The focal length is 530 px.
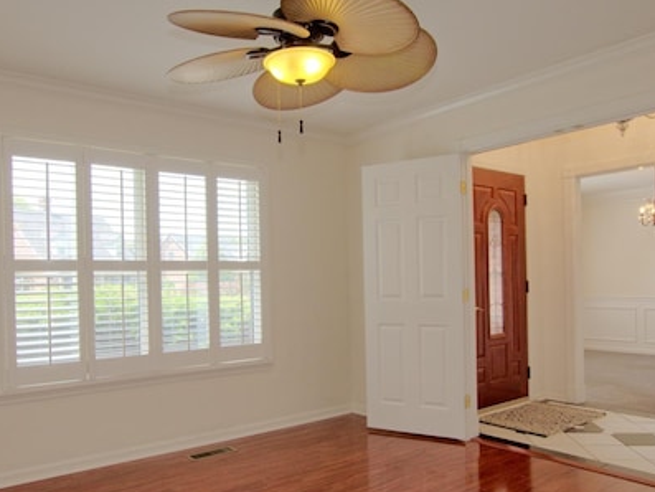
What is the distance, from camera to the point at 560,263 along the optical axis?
5.70m

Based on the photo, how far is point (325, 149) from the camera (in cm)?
528

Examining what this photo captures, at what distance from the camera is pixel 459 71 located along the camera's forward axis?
151 inches

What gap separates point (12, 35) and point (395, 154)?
3.11 m

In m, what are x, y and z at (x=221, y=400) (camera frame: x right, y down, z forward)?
(-0.89, 1.30, 4.36)

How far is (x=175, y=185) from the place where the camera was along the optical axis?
4.26 meters

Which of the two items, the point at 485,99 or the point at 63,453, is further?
the point at 485,99

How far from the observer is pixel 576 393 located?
18.0 feet

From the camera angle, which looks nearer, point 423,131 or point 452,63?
point 452,63

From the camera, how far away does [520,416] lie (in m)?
4.90

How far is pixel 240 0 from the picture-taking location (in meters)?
2.78

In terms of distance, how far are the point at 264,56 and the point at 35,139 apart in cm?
222

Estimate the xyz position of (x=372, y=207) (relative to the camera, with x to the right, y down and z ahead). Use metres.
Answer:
(0.39, -0.33, 4.74)

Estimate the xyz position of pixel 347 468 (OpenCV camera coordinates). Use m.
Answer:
(0.14, 1.56, 3.63)

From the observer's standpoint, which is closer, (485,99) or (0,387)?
(0,387)

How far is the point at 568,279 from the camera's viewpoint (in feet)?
18.4

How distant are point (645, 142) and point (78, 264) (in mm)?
5256

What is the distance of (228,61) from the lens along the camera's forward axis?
2.35 meters

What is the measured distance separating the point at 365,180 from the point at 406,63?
2404mm

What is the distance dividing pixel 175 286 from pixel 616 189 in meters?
8.01

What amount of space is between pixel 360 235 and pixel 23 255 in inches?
116
